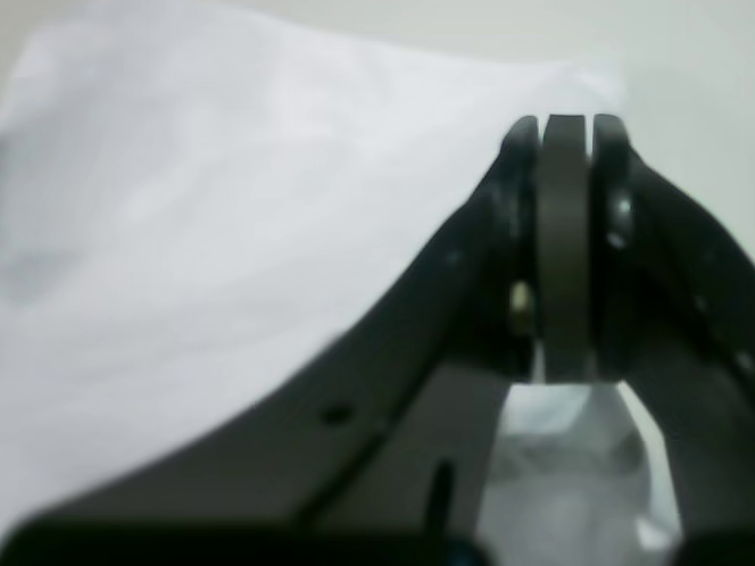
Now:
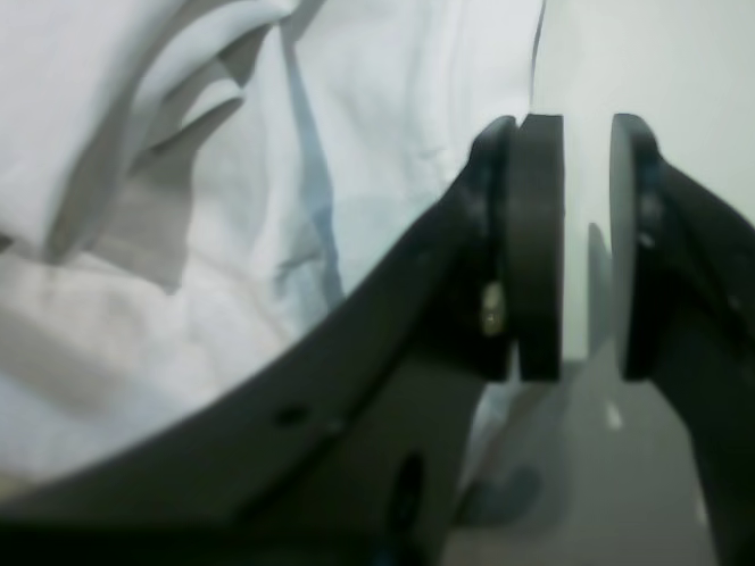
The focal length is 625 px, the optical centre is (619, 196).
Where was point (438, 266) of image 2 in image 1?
on the gripper
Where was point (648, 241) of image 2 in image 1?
on the gripper
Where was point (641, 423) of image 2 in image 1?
out of view
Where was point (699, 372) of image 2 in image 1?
on the gripper
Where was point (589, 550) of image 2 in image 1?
out of view
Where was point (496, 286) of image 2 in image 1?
on the gripper
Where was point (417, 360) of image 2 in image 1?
on the gripper
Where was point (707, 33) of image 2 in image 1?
out of view
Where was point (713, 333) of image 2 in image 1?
on the gripper
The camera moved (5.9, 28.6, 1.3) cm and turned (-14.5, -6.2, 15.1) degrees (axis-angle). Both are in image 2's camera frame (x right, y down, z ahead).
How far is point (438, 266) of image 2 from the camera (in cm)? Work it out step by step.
Same point in image 1: it moves with the camera, so can't triangulate
Estimated depth ~ 7.8 cm
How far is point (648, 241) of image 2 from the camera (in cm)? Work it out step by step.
Same point in image 1: it moves with the camera, so can't triangulate
Estimated depth ~ 9.1 cm
